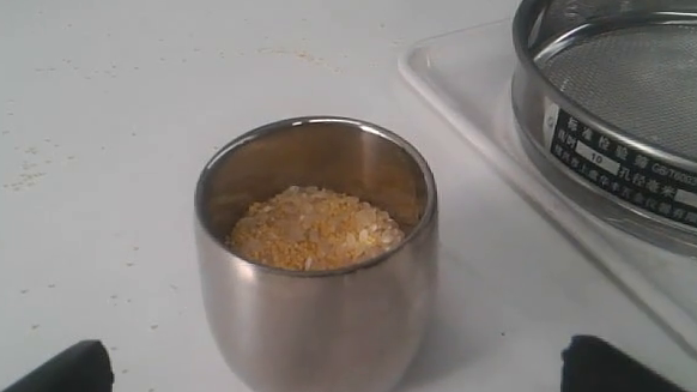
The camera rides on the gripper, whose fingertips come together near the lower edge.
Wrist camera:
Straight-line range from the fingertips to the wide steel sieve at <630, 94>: 0.274 m.
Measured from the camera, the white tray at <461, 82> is 0.340 m away.
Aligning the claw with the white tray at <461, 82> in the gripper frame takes 0.075 m right and 0.028 m up.
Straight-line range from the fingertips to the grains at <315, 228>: 0.076 m.
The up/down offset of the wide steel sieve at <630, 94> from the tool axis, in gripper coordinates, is 0.025 m up.
